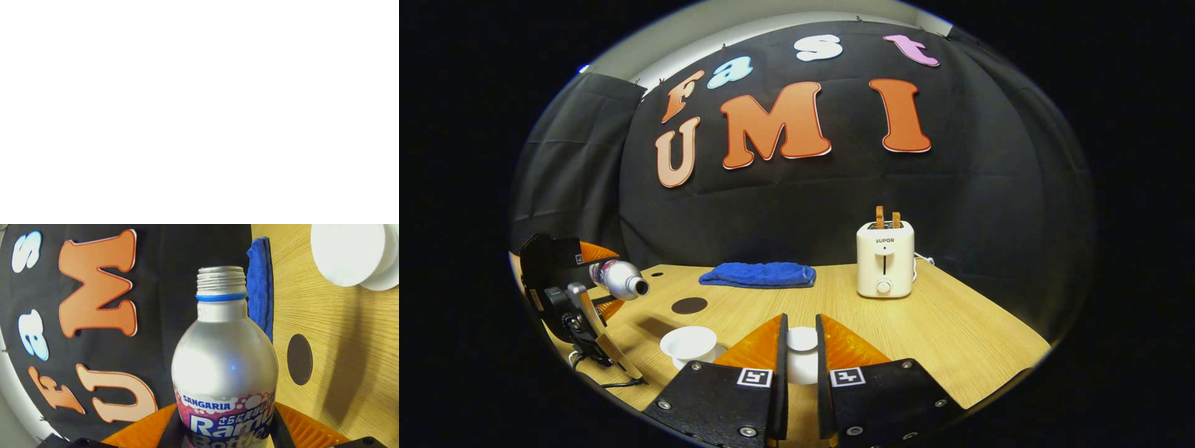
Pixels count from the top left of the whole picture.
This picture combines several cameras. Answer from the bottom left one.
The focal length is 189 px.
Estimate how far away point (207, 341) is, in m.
0.094
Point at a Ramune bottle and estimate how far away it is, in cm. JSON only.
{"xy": [224, 378], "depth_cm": 8.8}
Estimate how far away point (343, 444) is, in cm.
6.4
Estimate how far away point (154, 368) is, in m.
0.532
